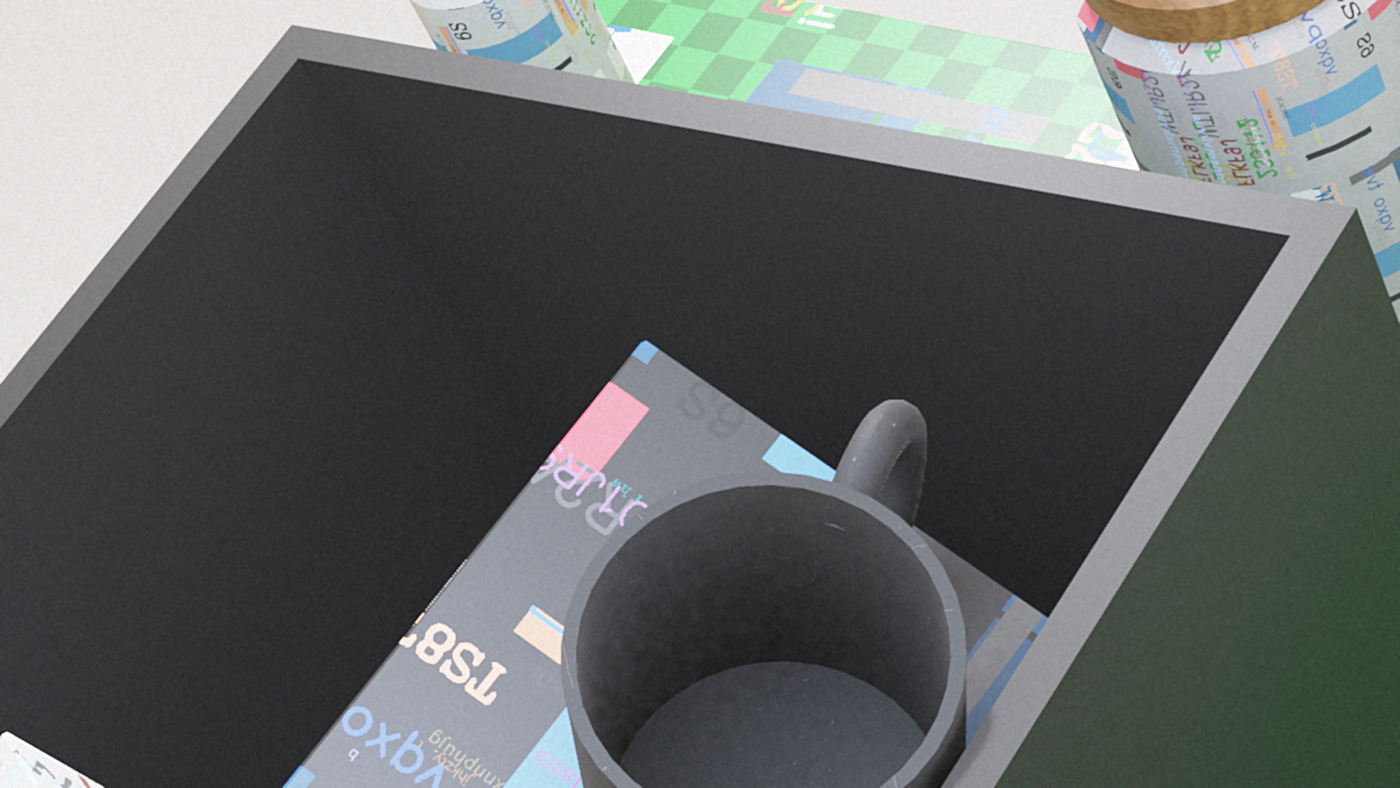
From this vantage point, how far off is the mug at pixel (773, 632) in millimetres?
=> around 859 mm
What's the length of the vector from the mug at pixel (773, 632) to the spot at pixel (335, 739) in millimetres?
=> around 96 mm
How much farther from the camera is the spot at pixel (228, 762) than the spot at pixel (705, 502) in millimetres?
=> around 227 mm
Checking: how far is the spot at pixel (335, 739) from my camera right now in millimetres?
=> around 874 mm
